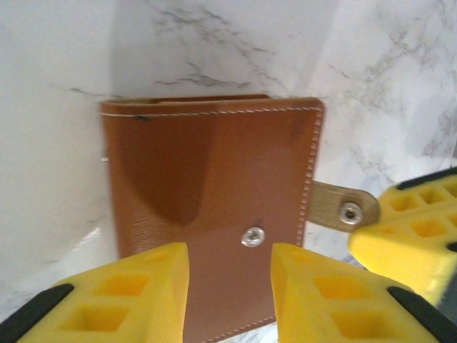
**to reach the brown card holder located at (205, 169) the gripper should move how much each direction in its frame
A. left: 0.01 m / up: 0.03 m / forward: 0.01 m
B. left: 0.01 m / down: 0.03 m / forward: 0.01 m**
A.

